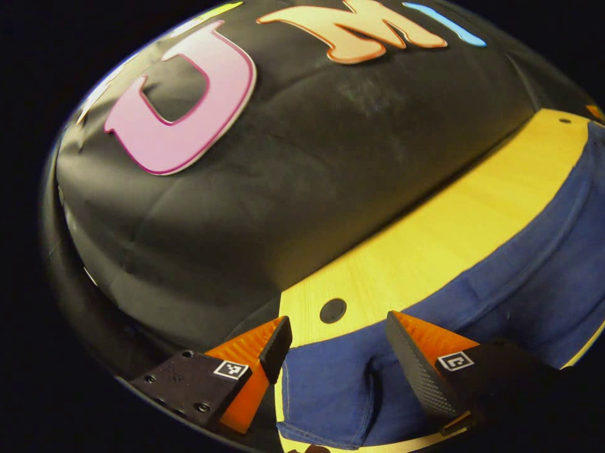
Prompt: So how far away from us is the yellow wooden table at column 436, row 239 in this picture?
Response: 33.1 centimeters

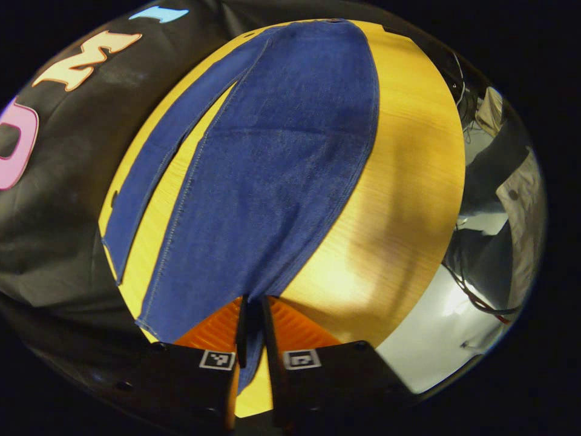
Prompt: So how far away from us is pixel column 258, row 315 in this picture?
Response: 12.5 centimeters

